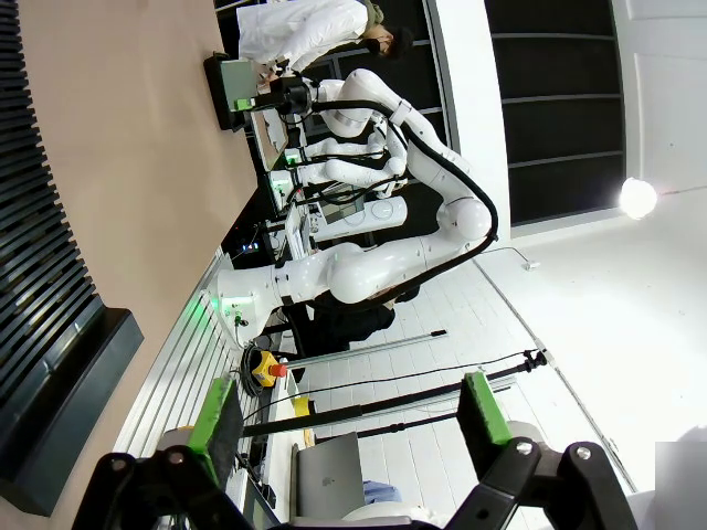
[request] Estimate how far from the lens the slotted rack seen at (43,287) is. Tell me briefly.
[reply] The slotted rack seen at (43,287) sits about 8.4 in away.
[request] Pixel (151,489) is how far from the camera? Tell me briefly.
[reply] Around 3.4 in.
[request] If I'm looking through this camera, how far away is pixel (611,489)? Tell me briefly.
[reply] Maybe 3.1 in.
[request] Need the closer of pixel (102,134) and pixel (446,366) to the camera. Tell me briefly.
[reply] Pixel (102,134), by the look of it.
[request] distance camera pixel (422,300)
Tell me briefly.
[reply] It's 182.4 in away.
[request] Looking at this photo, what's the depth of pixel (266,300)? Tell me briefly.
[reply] 39.1 in from the camera.
